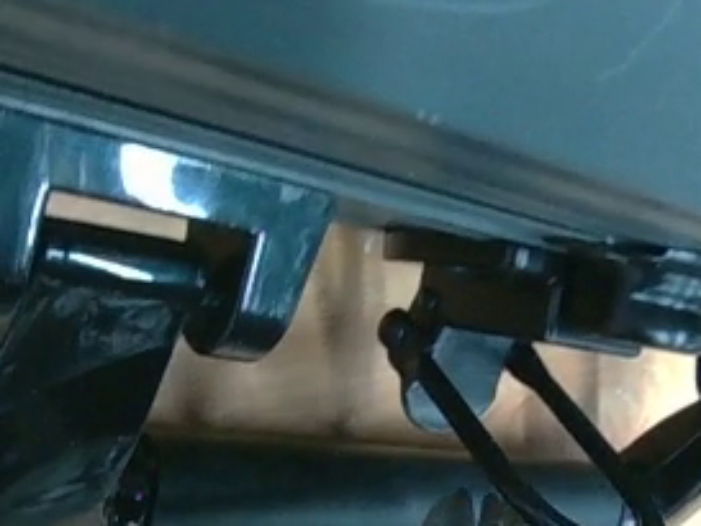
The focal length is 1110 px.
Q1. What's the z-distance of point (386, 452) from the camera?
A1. Roughly 17.3 cm

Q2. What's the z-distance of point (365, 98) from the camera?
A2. Roughly 6.8 cm

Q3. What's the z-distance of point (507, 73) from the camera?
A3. Roughly 6.9 cm

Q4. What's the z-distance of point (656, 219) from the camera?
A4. Roughly 9.4 cm

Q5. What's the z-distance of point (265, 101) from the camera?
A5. Roughly 7.2 cm

